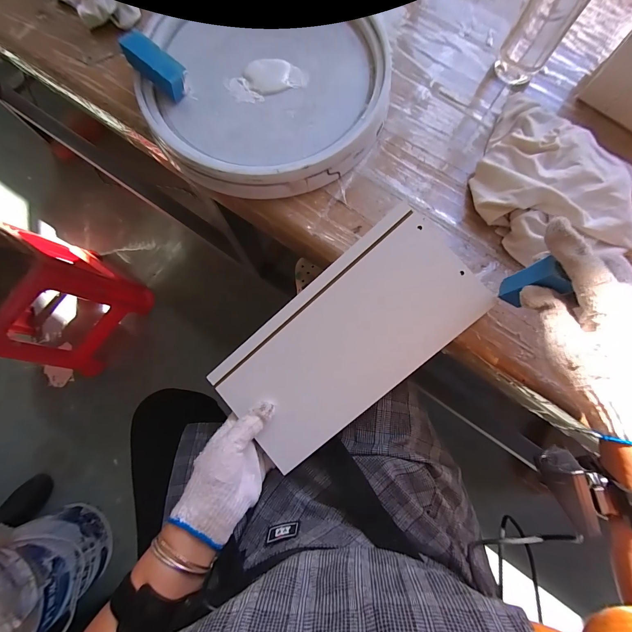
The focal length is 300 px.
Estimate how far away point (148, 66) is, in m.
0.323
